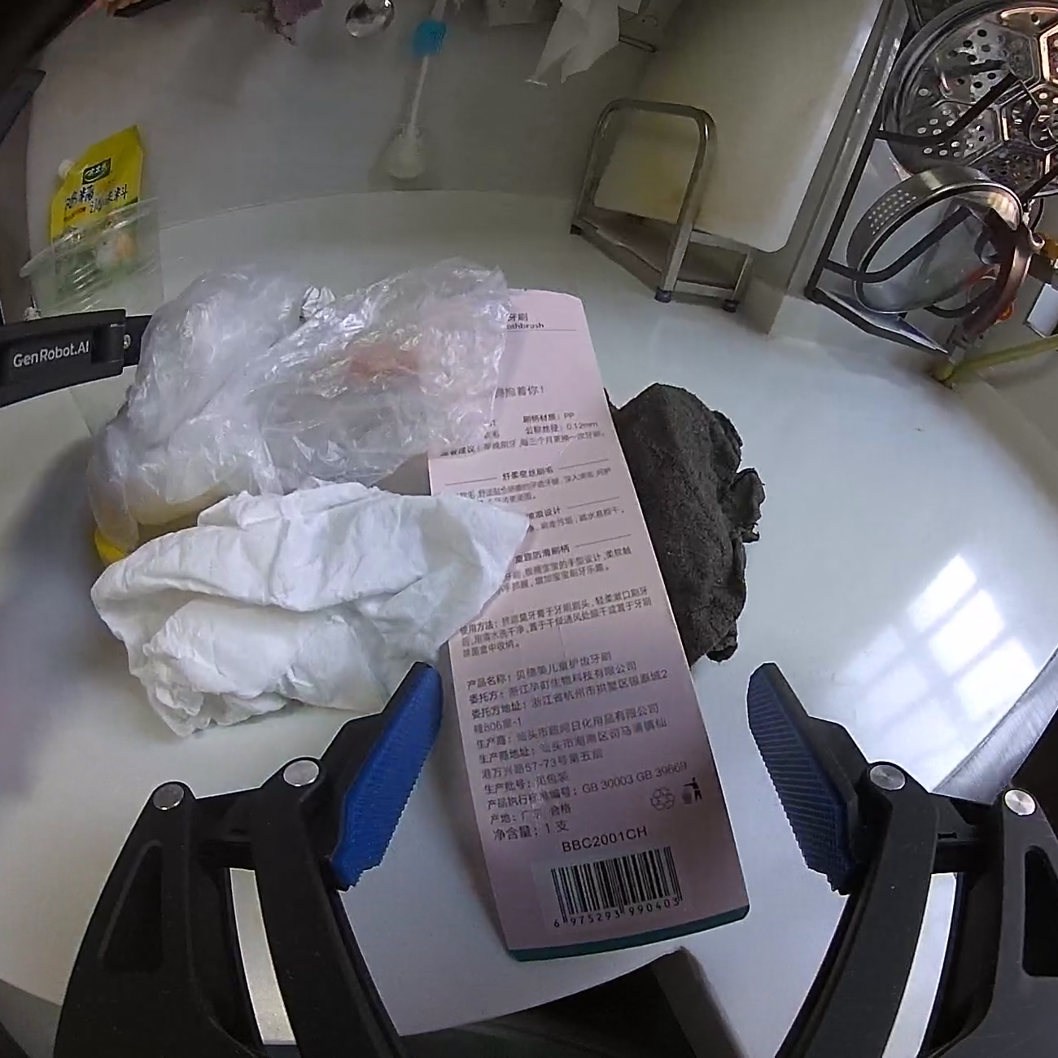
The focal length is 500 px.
If the crumpled white tissue were nudged slightly to the right from the camera's view, would the crumpled white tissue and the pink toothbrush package card near 577,619 end up closer together or further apart?
A. closer together
B. further apart
A
Of the crumpled white tissue and the pink toothbrush package card near 577,619, how many sit further right in the photo than the pink toothbrush package card near 577,619: one or none?
A. one
B. none
B
Suppose the dark cloth near 691,522 gets bumped leftward in the photo. Does that move it toward the centre?
A. no
B. yes
B
